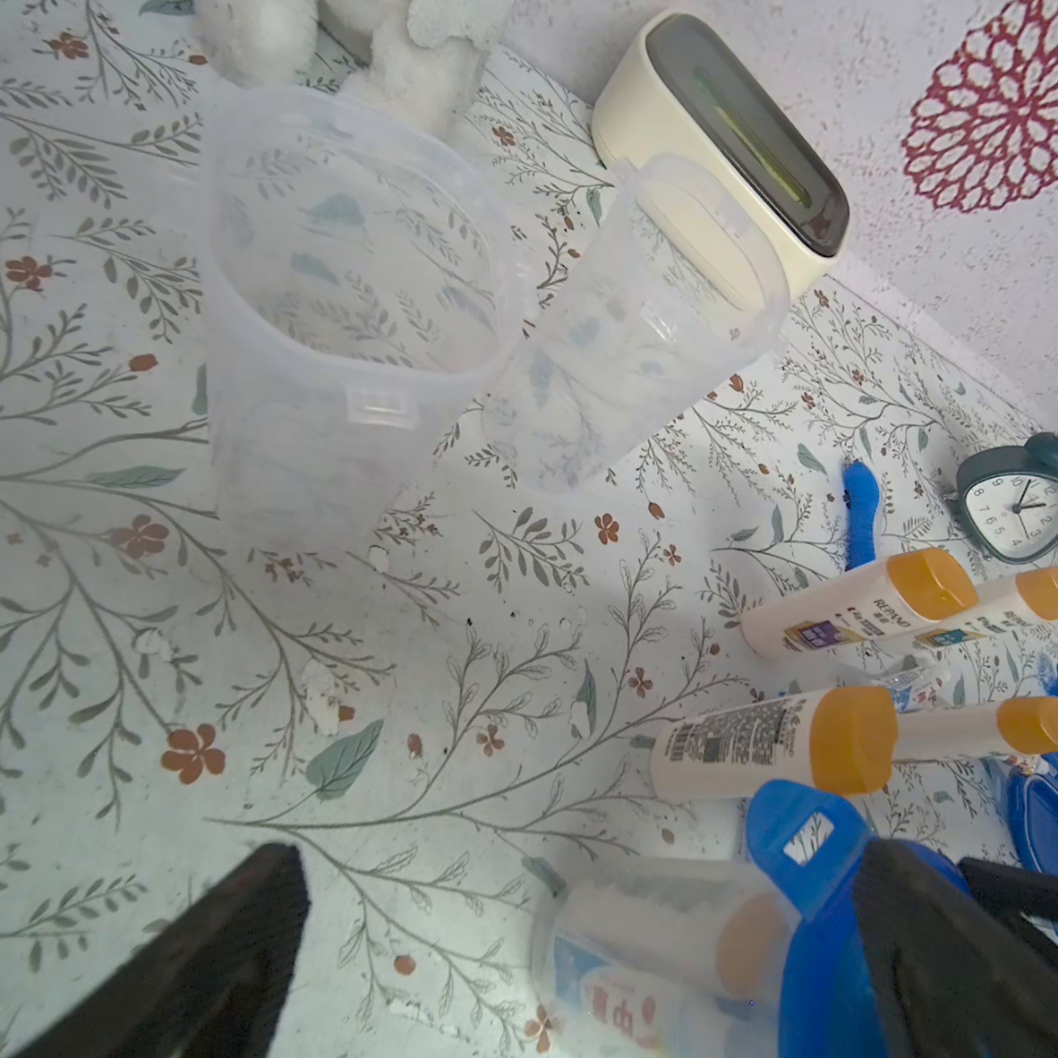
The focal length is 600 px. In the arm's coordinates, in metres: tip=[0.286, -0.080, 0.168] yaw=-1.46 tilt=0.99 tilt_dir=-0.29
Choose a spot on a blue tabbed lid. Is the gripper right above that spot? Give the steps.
Blue tabbed lid: pixel (831, 1023)
Going straight down, the gripper lands at: (373, 840)
Error right in the picture ≈ 0.068 m
Error up in the picture ≈ -0.031 m
Picture right, in the arm's axes = (cos(yaw), sin(yaw)) = (cos(-1.46), sin(-1.46)) = (0.111, -0.994)
Picture up, in the arm's axes = (-sin(yaw), cos(yaw)) = (0.994, 0.111)
Move = error right * picture right + error up * picture up = 0.068 * (0.111, -0.994) + (-0.031) * (0.994, 0.111) = (-0.023, -0.071) m
Goal = tip + move = (0.286, -0.080) + (-0.023, -0.071) = (0.263, -0.151) m
Distance to move = sqrt((-0.023)^2 + (-0.071)^2) = 0.075 m
Lined up (within 0.02 m)? 0.075 >= 0.02, so no
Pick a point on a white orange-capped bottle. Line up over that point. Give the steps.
White orange-capped bottle: pixel (909, 591)
Going straight down, the gripper lands at: (373, 840)
Error right in the picture ≈ 0.214 m
Error up in the picture ≈ 0.099 m
Picture right, in the arm's axes = (cos(yaw), sin(yaw)) = (cos(-1.46), sin(-1.46)) = (0.111, -0.994)
Picture up, in the arm's axes = (-sin(yaw), cos(yaw)) = (0.994, 0.111)
Move = error right * picture right + error up * picture up = 0.214 * (0.111, -0.994) + 0.099 * (0.994, 0.111) = (0.122, -0.202) m
Goal = tip + move = (0.286, -0.080) + (0.122, -0.202) = (0.408, -0.282) m
Distance to move = sqrt(0.122^2 + (-0.202)^2) = 0.236 m
Lined up before moving (within 0.02 m)? 0.236 >= 0.02, so no
